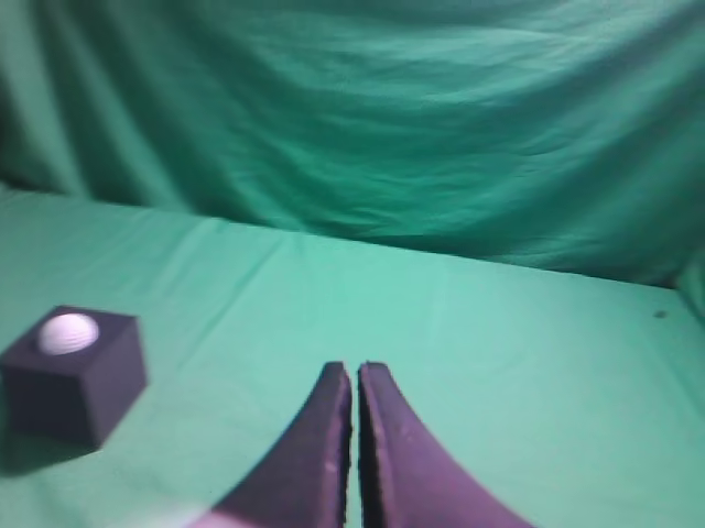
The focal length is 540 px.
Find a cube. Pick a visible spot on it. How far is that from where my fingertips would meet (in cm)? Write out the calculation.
Where the fingertips would meet: at (349, 357), depth ≈ 12.1 cm
Cube: at (72, 396), depth ≈ 42.7 cm
Ahead = object depth − fingertip depth = 42.7 − 12.1 = 30.6 cm
Right of the fingertips ≈ -22.0 cm
Down from the fingertips ≈ 9.4 cm
Distance = √(ahead² + right² + down²) = √(30.6² + (-22.0)² + 9.4²) = 38.8 cm
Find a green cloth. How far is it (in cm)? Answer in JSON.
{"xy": [522, 132], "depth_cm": 67.1}
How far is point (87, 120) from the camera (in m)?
0.823
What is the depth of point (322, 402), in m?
0.095
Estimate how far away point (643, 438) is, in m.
0.477
